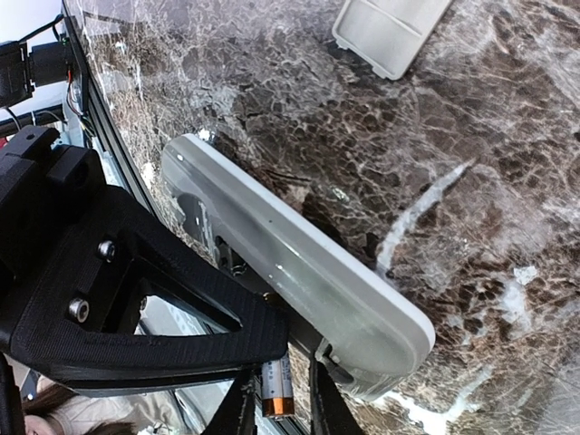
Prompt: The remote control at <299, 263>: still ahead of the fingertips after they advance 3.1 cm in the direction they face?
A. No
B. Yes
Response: A

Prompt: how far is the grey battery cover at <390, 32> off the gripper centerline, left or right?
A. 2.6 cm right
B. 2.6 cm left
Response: A

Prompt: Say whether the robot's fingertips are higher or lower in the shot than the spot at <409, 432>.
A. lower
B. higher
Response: B

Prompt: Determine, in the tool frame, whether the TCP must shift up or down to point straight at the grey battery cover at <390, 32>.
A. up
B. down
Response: A

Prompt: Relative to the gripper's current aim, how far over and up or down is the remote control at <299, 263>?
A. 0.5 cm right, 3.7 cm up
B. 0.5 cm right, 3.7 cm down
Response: A

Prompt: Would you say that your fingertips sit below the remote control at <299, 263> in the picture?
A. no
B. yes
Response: B

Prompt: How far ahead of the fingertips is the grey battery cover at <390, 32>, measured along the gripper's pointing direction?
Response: 1.3 cm

